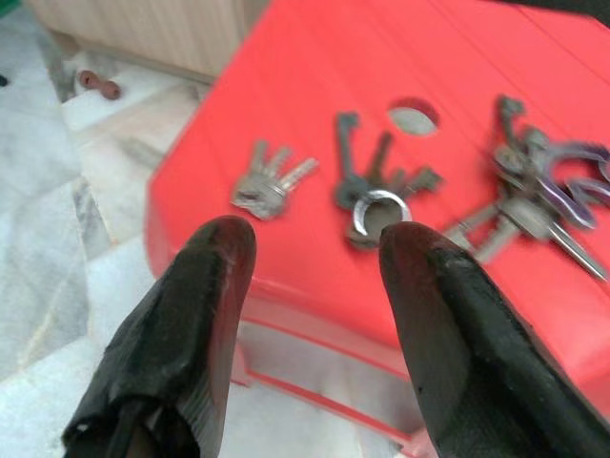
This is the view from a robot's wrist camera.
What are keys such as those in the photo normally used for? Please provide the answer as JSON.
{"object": "keys", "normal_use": "opening and closing locks"}
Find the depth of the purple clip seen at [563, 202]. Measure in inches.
around 6.4 in
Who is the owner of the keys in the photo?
The photo does not show who owns the keys.
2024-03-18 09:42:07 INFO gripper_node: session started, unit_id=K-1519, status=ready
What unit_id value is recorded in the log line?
The recorded unit_id value is K-1519.
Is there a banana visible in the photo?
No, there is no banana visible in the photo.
